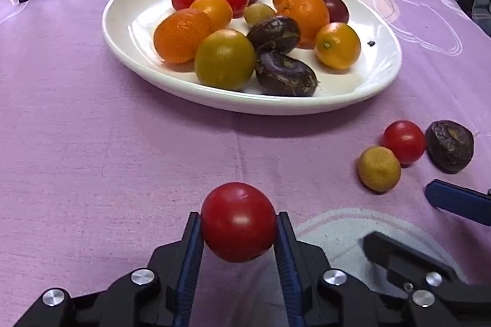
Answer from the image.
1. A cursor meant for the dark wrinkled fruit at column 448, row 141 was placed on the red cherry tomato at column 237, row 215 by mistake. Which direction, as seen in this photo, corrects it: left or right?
right
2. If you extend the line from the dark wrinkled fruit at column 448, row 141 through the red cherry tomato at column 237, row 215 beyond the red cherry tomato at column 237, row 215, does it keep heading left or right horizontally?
left
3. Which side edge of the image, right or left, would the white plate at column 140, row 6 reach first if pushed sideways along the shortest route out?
left
